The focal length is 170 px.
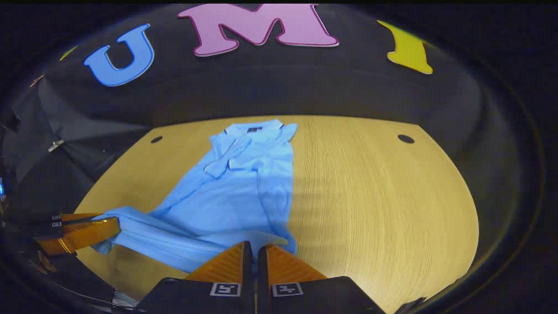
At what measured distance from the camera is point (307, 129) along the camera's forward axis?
1.691ft

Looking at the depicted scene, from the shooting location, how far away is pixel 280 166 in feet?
1.213

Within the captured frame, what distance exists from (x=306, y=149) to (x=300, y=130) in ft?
0.351

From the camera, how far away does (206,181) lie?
1.121 ft

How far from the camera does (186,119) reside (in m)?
0.643

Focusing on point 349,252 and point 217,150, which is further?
point 217,150

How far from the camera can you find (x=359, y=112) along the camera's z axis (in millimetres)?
544

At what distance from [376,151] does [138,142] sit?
101.6 centimetres

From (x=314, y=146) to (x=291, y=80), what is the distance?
0.831 ft

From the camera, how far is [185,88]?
499 millimetres

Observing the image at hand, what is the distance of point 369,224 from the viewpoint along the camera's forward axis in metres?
0.248

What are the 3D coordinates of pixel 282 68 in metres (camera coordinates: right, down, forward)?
(0.026, -0.308, 0.435)

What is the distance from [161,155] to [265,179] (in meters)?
0.420

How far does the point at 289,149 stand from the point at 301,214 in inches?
7.66

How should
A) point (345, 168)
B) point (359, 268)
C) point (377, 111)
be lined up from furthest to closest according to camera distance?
point (377, 111)
point (345, 168)
point (359, 268)

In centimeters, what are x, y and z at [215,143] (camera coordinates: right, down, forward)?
(-18.8, -5.2, 48.0)

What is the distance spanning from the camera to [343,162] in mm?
386

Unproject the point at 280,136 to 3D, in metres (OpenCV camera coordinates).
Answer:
(0.006, -0.066, 0.475)

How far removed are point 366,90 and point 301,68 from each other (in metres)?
0.228

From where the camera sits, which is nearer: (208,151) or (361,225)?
(361,225)

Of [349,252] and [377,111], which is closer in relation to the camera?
[349,252]

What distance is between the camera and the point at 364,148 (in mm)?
428

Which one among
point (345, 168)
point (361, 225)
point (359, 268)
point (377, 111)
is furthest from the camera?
point (377, 111)
